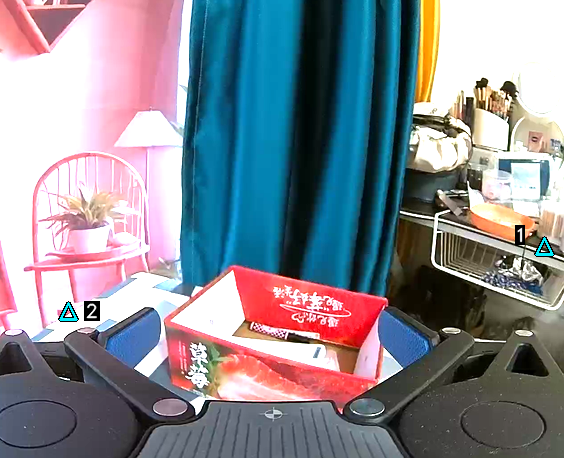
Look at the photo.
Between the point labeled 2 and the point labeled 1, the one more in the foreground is the point labeled 1.
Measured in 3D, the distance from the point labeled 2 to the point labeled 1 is 137 cm.
